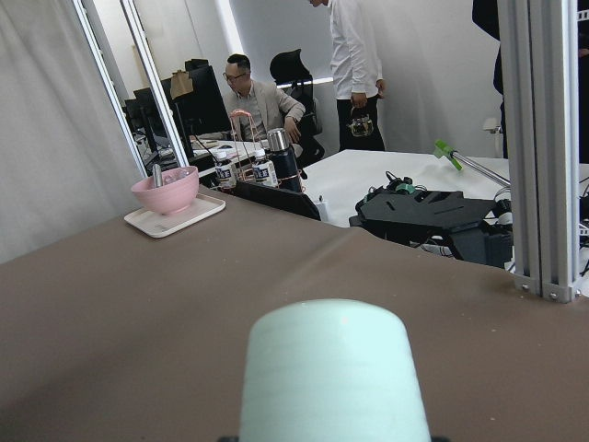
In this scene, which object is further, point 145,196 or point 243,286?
point 145,196

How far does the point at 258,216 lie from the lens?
103.9cm

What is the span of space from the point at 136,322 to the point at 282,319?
0.656 meters

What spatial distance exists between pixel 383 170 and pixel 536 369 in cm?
105.0

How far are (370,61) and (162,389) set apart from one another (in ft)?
7.627

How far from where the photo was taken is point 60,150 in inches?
69.46

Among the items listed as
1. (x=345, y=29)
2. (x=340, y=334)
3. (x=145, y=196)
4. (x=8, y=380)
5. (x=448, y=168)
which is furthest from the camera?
(x=345, y=29)

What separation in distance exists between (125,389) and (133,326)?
6.27 inches

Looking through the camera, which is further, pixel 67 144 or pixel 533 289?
pixel 67 144

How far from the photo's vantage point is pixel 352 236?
31.35 inches

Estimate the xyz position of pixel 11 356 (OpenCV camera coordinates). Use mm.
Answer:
(-480, 232, 716)

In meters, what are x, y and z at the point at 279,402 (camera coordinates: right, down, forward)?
(-0.004, 0.050, 0.117)

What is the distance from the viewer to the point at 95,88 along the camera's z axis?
1815 millimetres

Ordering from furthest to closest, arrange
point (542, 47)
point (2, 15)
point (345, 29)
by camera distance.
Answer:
point (345, 29) → point (2, 15) → point (542, 47)

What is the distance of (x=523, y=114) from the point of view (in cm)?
44.6

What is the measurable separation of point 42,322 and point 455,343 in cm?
73.7

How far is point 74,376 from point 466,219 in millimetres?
660

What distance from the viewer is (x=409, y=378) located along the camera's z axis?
0.399 ft

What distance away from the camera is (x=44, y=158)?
1734 mm

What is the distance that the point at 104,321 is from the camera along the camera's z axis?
749mm

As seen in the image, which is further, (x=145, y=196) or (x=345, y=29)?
(x=345, y=29)

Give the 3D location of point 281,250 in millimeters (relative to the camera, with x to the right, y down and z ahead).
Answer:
(-28, 61, 832)

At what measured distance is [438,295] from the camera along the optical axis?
579 mm
